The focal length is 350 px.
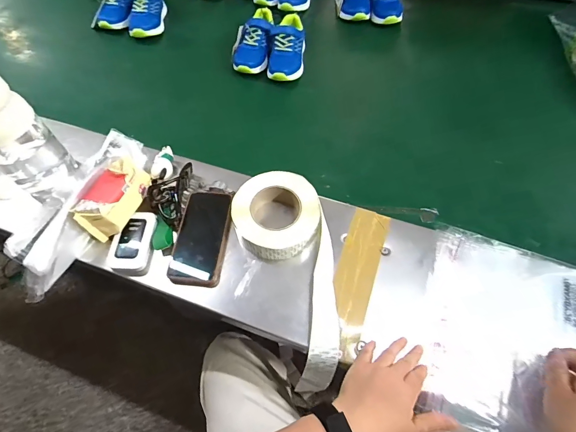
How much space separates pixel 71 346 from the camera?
121.4cm

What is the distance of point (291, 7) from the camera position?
89.5cm

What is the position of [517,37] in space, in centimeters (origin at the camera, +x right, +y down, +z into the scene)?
(57.7, -45.0, 89.8)

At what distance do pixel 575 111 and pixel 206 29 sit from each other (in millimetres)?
901

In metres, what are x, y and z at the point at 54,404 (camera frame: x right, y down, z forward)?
(-0.734, 0.589, 1.071)

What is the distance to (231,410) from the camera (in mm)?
586

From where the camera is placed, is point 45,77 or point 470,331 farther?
point 45,77

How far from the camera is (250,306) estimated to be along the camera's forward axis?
0.510 metres

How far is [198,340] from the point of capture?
1.196 meters

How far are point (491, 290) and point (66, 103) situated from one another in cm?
96.0

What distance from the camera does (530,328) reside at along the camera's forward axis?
510 millimetres

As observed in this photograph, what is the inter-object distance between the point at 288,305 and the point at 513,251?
0.340 metres

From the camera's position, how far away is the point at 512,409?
42.6cm

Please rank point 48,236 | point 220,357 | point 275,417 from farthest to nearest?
point 220,357 > point 275,417 > point 48,236

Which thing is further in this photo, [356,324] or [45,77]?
[45,77]

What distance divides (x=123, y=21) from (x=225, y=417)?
0.931 m

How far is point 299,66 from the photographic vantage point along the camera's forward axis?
778 mm

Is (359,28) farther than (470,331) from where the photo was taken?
Yes

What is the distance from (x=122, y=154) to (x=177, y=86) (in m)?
0.332

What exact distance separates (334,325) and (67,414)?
3.411 ft

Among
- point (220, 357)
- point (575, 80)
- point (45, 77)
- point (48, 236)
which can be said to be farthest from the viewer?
point (45, 77)

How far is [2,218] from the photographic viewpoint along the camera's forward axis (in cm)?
57.3

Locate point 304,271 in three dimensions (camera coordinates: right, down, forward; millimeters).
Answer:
(25, 84, 534)
